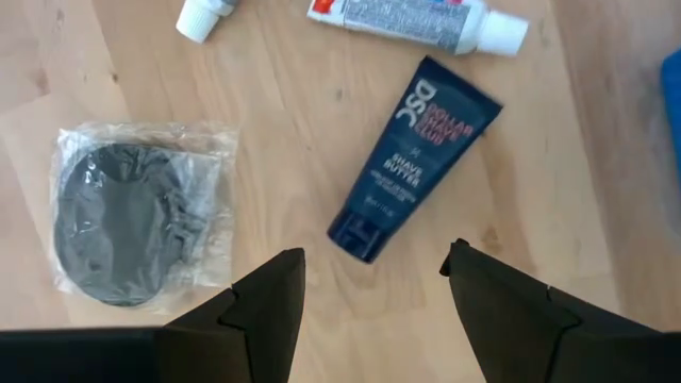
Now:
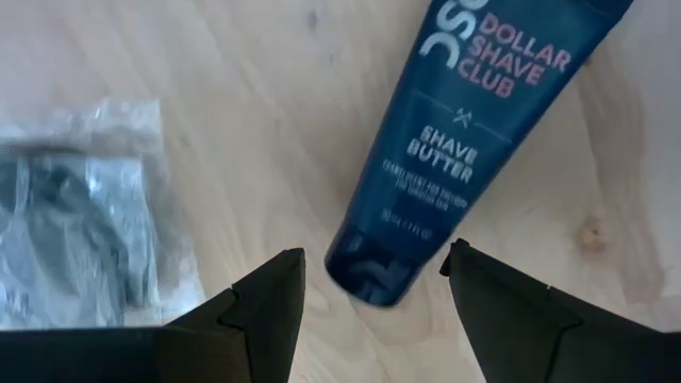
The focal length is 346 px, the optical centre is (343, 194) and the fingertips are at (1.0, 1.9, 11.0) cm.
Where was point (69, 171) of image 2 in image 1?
[170, 161]
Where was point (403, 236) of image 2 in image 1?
[377, 213]
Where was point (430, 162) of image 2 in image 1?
[396, 173]
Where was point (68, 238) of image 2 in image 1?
[155, 204]
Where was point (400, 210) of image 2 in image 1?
[377, 197]
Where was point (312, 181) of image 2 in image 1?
[323, 187]
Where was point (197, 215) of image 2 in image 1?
[241, 202]
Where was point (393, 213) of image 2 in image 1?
[372, 198]
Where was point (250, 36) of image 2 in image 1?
[302, 98]
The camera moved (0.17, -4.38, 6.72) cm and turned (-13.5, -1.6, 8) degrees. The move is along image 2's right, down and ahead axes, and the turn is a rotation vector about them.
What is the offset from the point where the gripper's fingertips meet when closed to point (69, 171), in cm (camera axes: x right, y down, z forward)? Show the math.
Same point in image 1: (170, 161)
Lens distortion: small
Without the rotation = (170, 161) rotated by (13.5, 1.6, -8) degrees = (166, 102)
Parallax in x = 166 - 69 = 97 px
Pixels from centre = 166 - 343 = -177 px
Depth = (focal length · move right - pixels from centre · move ahead) / parallax = (346 · 0.17 - (-177) · 6.72) / 97 = (58.82 - (-1189.44)) / 97 = 1248.26 / 97 = 12.9 cm
Right of the camera ≈ -10.4 cm
Down from the camera ≈ -0.9 cm
From the fingertips = (right, down, depth) - fingertips = (-10.4, -0.9, 12.9) - (1.0, 1.9, 11.0) = (-11.4, -2.8, 1.9) cm
If I closed now, would that point be between the fingertips? no
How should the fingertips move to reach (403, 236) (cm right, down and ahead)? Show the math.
Same point in image 1: (377, 213)
Lens distortion: small
Without the rotation = (377, 213) rotated by (13.5, 1.6, -8) degrees = (384, 125)
Parallax in y = 125 - 236 = -111 px
Pixels from centre = 125 - 194 = -69 px
Depth = (focal length · move down - pixels from centre · move ahead) / parallax = (346 · (-4.38) - (-69) · 6.72) / (-111) = (-1515.48 - (-463.68)) / (-111) = -1051.8 / (-111) = 9.5 cm
Right of the camera = (x - centre x) · depth / focal length = (403 - 343) · 9.5 / 346 = 1.6 cm
Down from the camera = (y - centre y) · depth / focal length = (236 - 194) · 9.5 / 346 = 1.2 cm
From the fingertips = (right, down, depth) - fingertips = (1.6, 1.2, 9.5) - (1.0, 1.9, 11.0) = (0.6, -0.7, -1.5) cm
If I closed now, would that point be between the fingertips? maybe
